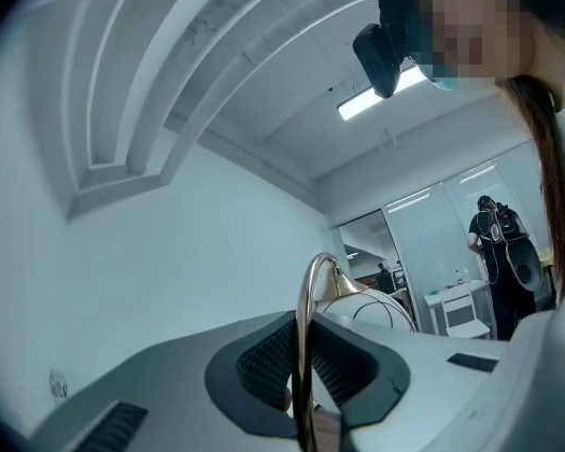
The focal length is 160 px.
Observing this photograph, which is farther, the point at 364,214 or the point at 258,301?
the point at 364,214

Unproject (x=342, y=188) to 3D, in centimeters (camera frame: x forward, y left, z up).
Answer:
(285.5, -111.5, 70.3)

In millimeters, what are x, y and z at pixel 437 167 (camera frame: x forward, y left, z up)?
(1807, -2414, 953)

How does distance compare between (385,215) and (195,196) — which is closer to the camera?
(195,196)

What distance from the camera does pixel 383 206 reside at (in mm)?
2351

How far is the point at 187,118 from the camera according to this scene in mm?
1361

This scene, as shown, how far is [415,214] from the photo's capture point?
2.020m

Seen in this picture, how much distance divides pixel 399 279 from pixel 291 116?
146.98 inches

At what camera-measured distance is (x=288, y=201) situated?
2.048 m

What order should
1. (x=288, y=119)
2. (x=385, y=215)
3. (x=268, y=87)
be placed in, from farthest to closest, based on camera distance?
(x=385, y=215)
(x=288, y=119)
(x=268, y=87)

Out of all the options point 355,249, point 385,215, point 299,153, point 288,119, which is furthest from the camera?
point 355,249

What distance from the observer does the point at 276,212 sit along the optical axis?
1769 millimetres

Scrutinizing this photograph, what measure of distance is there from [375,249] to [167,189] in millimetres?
3536

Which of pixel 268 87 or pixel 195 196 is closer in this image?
pixel 195 196

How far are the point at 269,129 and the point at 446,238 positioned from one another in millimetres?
2973

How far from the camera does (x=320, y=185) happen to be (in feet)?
10.395

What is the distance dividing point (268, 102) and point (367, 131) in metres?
1.612

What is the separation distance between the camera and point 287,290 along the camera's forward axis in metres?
1.469

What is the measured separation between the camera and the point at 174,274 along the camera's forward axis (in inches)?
33.26

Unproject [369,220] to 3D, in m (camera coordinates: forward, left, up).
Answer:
(2.681, -1.574, 0.110)

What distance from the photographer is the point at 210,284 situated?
98.3 cm

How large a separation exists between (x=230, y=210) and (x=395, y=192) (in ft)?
8.080

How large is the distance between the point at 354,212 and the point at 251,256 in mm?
2081
